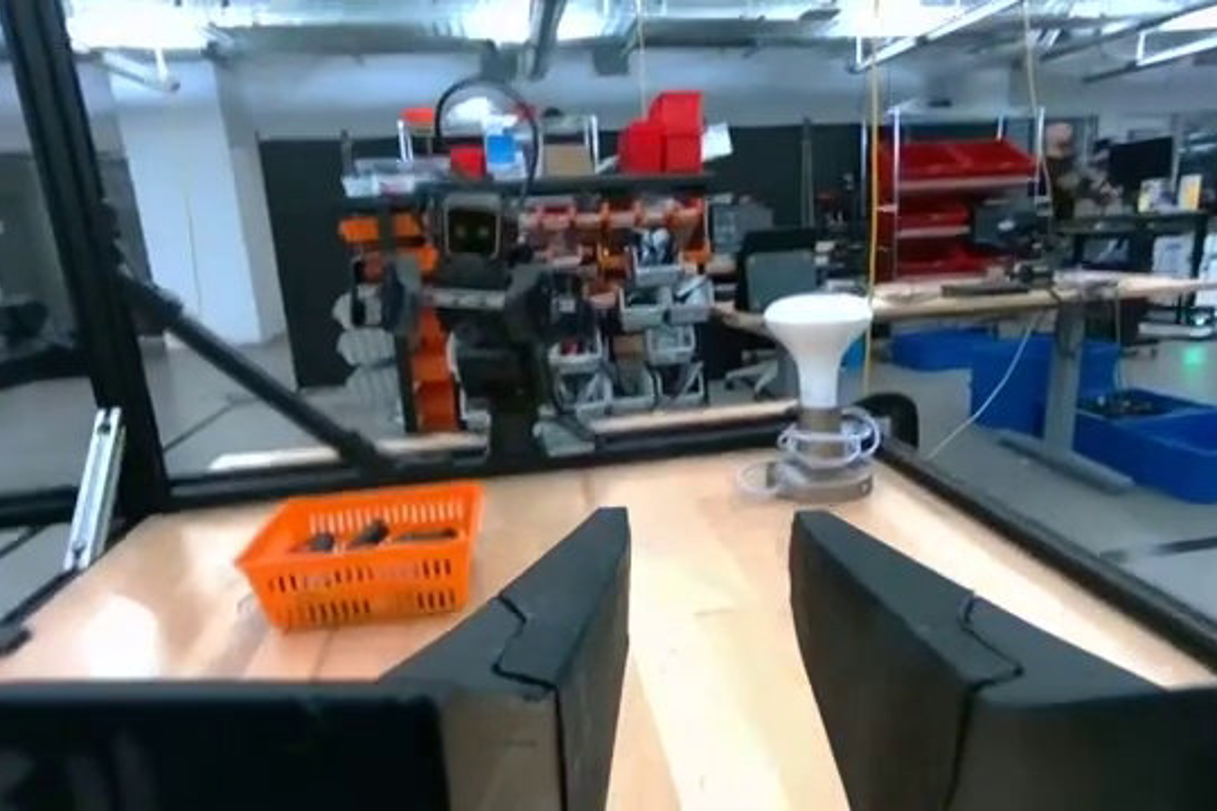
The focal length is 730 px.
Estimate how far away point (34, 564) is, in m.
0.659
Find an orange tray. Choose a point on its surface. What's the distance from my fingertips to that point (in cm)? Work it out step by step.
Where the fingertips would meet: pixel (705, 530), depth: about 10.9 cm
Orange tray: pixel (402, 577), depth: about 47.9 cm
Ahead = object depth - fingertip depth = 47.9 - 10.9 = 37.0 cm
Right of the fingertips: about -16.4 cm
Down from the fingertips: about 9.4 cm
Total distance = sqrt(ahead^2 + right^2 + down^2) = sqrt(37.0^2 + (-16.4)^2 + 9.4^2) = 41.5 cm
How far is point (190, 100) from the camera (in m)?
4.647
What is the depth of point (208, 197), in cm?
475.6
